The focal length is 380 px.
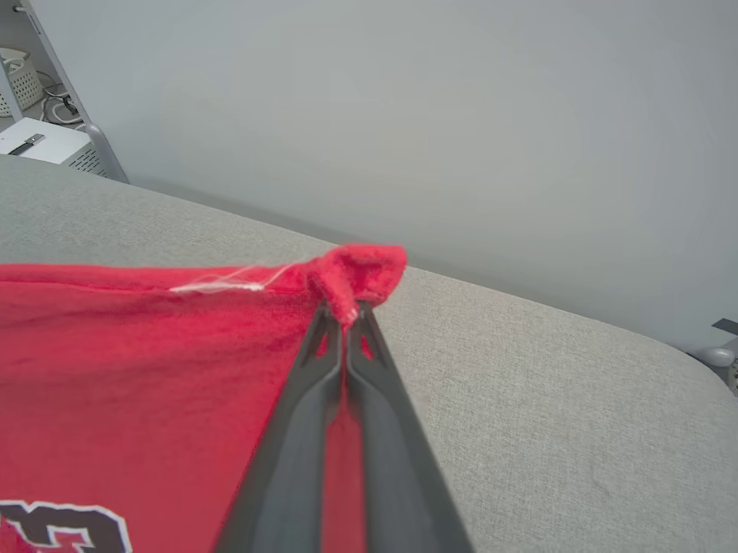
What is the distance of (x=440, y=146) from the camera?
482mm

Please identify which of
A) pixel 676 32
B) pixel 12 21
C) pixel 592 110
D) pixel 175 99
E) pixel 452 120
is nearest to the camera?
pixel 676 32

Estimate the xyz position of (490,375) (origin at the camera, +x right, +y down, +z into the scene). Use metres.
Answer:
(0.109, 0.089, 0.355)

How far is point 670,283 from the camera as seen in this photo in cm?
50.8

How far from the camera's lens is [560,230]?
51.0 centimetres

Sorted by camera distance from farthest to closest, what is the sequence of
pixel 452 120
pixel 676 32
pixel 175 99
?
pixel 175 99, pixel 452 120, pixel 676 32

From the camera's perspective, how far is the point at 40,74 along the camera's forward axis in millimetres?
1324

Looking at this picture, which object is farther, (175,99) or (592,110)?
(175,99)

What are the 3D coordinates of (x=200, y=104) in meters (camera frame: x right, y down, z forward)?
(-0.270, -0.277, 0.574)

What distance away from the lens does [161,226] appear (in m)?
0.428

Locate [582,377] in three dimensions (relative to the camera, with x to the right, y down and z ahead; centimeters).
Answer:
(19.7, 9.4, 37.0)

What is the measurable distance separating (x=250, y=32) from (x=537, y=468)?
55.7 centimetres

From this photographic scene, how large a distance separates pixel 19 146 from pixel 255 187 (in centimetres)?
68.1

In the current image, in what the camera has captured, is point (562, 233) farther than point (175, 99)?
No

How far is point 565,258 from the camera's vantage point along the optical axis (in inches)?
21.19

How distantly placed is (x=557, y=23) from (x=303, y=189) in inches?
15.98

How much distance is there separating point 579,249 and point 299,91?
42.4cm

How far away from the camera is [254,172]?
64.7 cm

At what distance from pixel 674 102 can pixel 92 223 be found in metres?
0.618

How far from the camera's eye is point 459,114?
44.3cm

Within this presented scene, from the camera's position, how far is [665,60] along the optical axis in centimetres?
34.0

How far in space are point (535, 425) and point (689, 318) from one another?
36.3cm

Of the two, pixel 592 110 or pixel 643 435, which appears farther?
pixel 592 110
